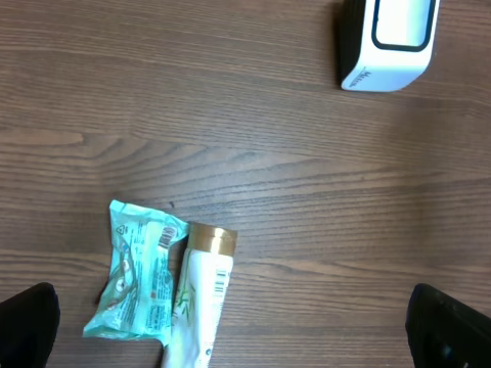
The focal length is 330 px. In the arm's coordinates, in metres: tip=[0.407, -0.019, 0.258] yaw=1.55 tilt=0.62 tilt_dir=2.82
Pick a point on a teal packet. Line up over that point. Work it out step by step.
Teal packet: pixel (131, 317)
Where the gripper would land: (175, 250)
Error right in the image ~ -0.040 m
Error up in the image ~ -0.059 m
Image right, in the arm's axes = (cos(yaw), sin(yaw)) = (cos(1.55), sin(1.55)) = (0.021, 1.000)
Image up, in the arm's axes = (-sin(yaw), cos(yaw)) = (-1.000, 0.021)
Move = error right * image right + error up * image up = -0.040 * (0.021, 1.000) + (-0.059) * (-1.000, 0.021) = (0.058, -0.041) m
Target = tip + move = (0.407, -0.019) + (0.058, -0.041) = (0.465, -0.060) m
Length of the move = sqrt(0.058**2 + (-0.041)**2) = 0.071 m
Lined up already (within 0.02 m)? 0.071 >= 0.02, so no
